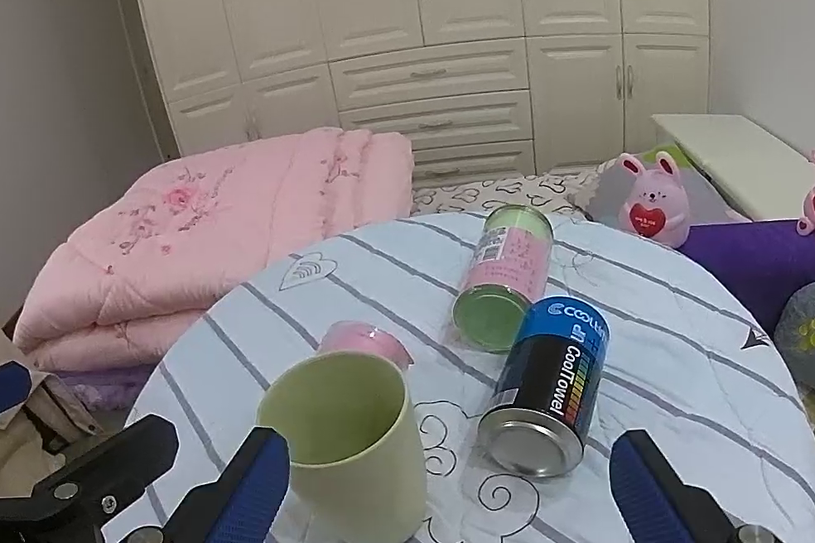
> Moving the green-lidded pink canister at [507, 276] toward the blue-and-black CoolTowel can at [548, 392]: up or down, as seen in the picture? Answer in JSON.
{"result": "down"}
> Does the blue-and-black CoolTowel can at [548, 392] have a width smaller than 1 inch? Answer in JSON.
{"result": false}
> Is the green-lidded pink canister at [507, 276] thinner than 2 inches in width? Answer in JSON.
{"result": false}
